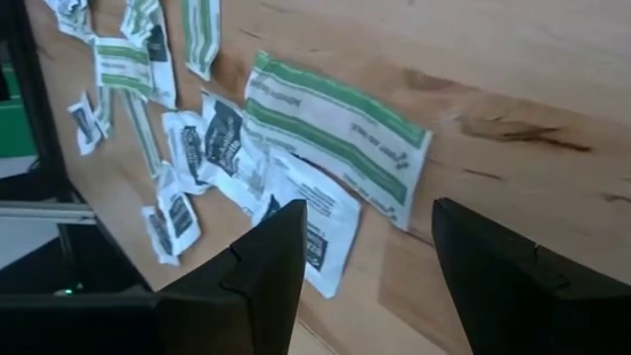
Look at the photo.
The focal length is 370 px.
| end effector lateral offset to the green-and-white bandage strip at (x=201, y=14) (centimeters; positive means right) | -7.1 |
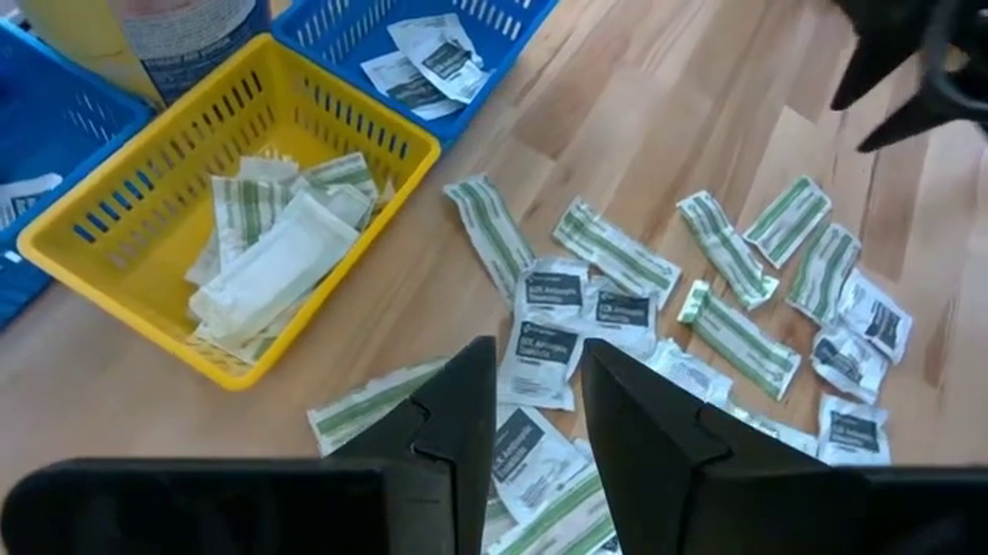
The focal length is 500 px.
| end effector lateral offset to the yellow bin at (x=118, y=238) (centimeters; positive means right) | -19.3 |
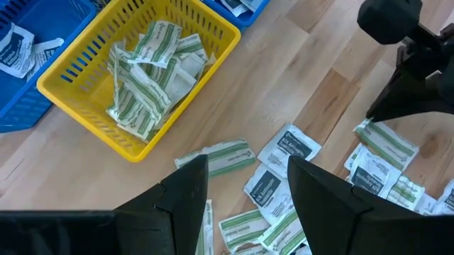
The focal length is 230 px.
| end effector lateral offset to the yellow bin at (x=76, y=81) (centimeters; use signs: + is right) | -15.9 |
